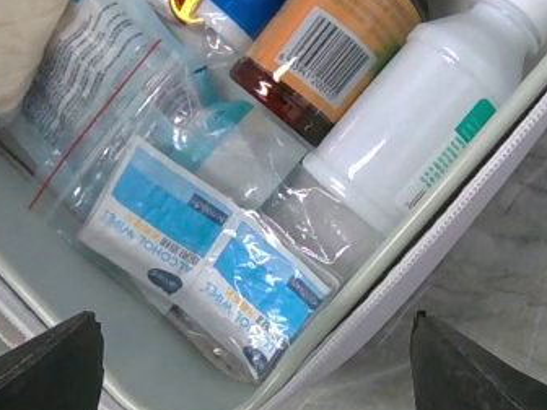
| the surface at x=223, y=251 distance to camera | 24.9 cm |
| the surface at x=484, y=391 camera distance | 9.4 cm |
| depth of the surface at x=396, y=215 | 21.2 cm |
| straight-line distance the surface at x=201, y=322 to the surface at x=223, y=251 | 3.2 cm |
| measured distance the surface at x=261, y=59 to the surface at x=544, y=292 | 13.6 cm |
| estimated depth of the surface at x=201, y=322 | 25.6 cm |
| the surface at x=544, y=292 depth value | 23.8 cm |
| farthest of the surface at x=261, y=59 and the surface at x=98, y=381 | the surface at x=261, y=59 |
